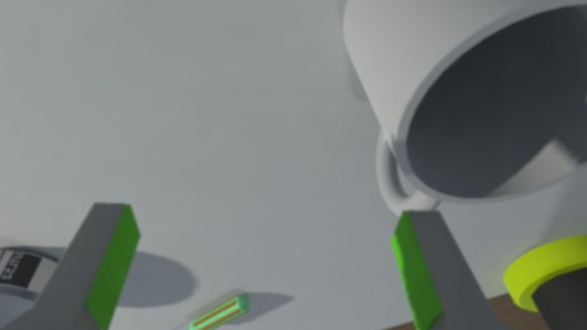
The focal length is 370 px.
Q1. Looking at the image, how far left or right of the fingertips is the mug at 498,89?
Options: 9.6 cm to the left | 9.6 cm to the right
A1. 9.6 cm to the right

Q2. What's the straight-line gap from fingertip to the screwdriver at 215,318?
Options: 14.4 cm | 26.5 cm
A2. 26.5 cm

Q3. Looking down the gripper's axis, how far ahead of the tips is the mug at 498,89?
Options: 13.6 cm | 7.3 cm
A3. 7.3 cm

